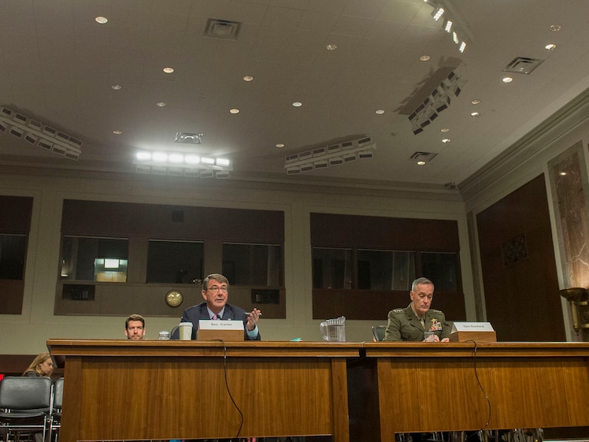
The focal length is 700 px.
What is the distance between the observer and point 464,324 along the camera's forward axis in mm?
4654

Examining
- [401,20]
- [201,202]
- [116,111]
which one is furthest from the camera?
[201,202]

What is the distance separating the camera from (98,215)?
505 inches

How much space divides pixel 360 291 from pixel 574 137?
4826 millimetres

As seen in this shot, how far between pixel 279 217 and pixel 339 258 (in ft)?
4.58

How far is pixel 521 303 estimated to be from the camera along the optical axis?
1207 centimetres

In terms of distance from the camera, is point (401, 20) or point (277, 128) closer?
point (401, 20)

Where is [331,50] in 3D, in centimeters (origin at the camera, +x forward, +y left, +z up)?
(895, -47, 219)

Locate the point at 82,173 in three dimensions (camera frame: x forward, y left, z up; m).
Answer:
(12.99, 3.85, 0.86)

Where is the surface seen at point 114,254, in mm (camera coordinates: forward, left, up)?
(12743, 3203, -588)

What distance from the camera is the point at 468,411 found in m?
4.40

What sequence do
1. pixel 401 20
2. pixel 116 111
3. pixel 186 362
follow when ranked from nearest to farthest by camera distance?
pixel 186 362 → pixel 401 20 → pixel 116 111

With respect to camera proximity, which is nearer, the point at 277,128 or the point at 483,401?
the point at 483,401

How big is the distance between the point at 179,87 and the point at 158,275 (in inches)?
163

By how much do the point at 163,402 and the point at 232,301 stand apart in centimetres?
873

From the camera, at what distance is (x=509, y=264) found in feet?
41.2

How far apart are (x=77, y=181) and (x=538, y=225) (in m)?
8.20

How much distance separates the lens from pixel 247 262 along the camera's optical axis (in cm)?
1322

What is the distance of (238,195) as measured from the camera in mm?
13562

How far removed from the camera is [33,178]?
1282cm

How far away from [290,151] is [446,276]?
13.8 feet

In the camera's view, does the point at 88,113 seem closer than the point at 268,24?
No

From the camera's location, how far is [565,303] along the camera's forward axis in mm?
10766
